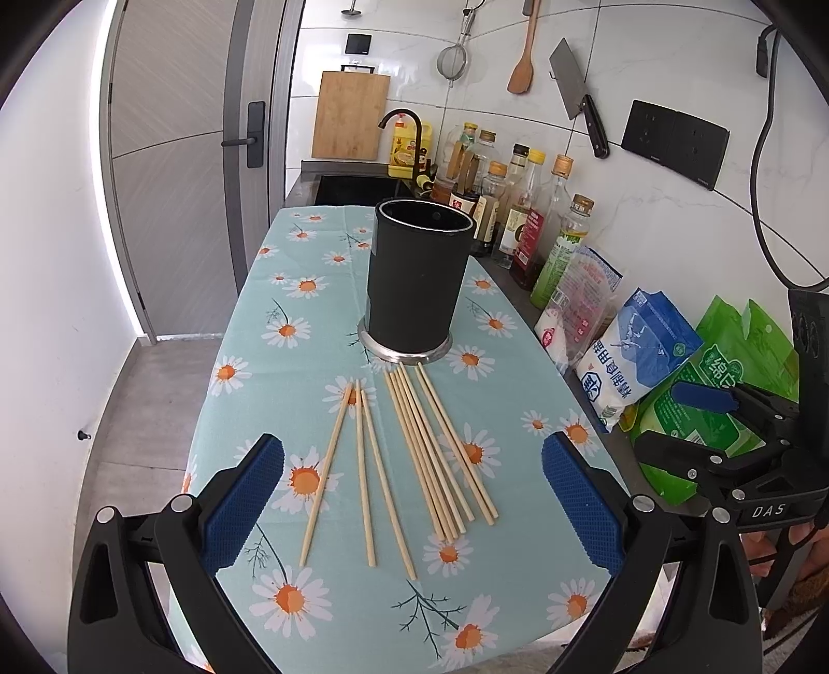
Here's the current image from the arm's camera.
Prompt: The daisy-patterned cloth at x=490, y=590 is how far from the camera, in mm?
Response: 196 millimetres or so.

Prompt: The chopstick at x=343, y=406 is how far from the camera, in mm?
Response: 313 millimetres or so.

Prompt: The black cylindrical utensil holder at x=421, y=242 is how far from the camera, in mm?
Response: 286 millimetres or so.

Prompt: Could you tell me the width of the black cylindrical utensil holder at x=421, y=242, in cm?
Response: Somewhere near 9.9 centimetres.

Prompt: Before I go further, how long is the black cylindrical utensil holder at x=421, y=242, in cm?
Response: Roughly 19.5 centimetres.

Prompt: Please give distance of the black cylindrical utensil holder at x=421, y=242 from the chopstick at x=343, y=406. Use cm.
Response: That's roughly 17.6 centimetres.

